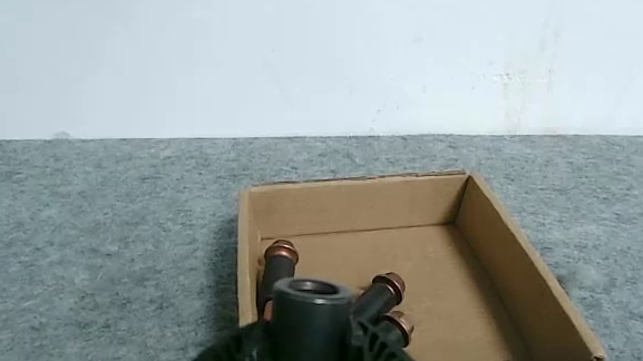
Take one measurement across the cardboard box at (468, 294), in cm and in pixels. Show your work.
Real size: about 20.2 cm
Edge pixels: (240, 199), (603, 351)
Apparent size = sqrt((603 - 240)^2 + (351 - 199)^2) = 394 px
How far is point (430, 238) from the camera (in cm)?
33.3
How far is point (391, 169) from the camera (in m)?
0.411
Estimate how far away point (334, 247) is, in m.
0.324
